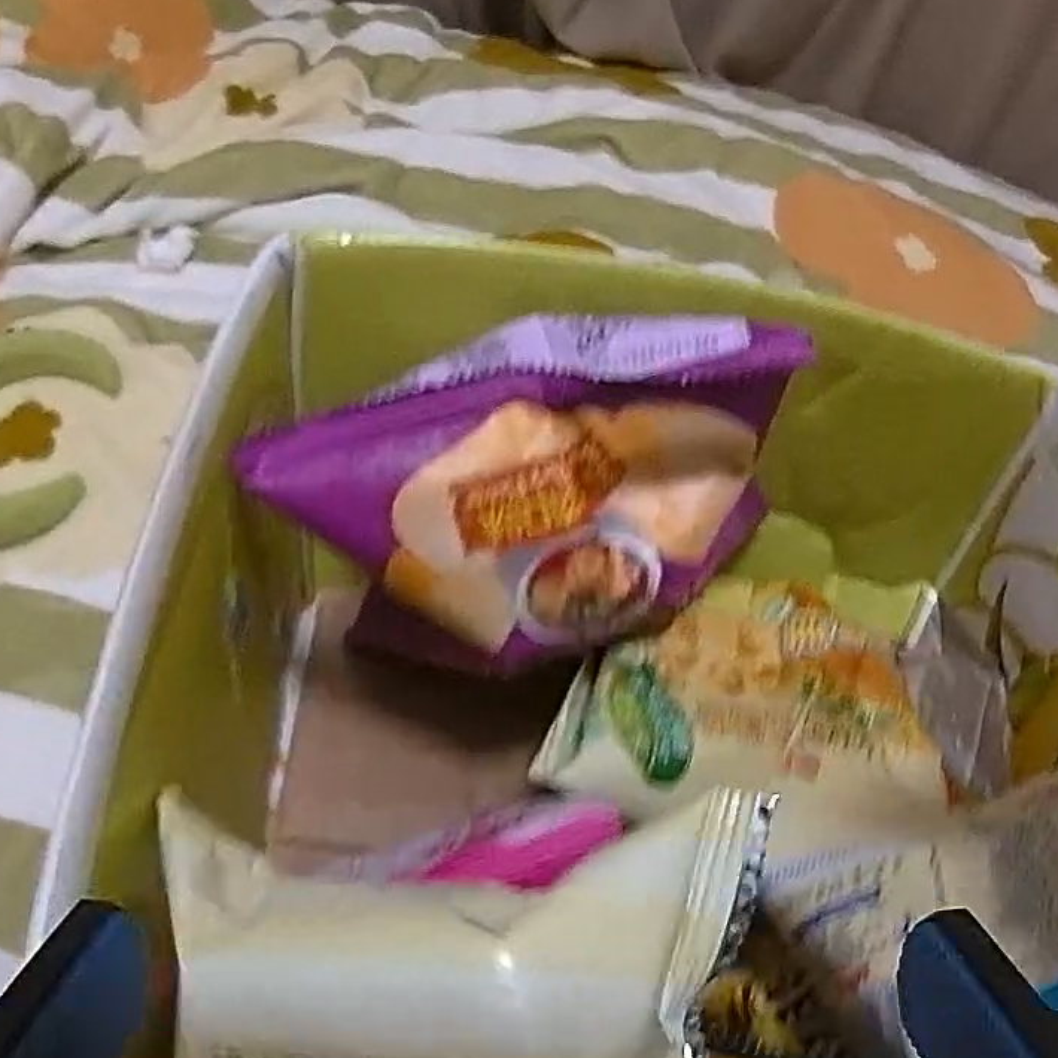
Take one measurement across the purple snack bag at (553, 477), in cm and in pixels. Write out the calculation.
Actual size ≈ 8.0 cm
Edges: (491, 335), (623, 635)
Apparent size = √((623 - 491)² + (635 - 335)²) = 328 px
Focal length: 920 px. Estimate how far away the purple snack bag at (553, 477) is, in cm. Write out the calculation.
Distance from the camera = focal length · actual size / apparent size = 920 · 8.0 / 328 = 22.4 cm
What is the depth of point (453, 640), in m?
0.23
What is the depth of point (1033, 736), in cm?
26.0
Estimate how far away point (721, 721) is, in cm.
22.4
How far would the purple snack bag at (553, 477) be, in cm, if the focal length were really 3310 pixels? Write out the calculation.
Distance from the camera = focal length · actual size / apparent size = 3310 · 8.0 / 328 = 80.7 cm
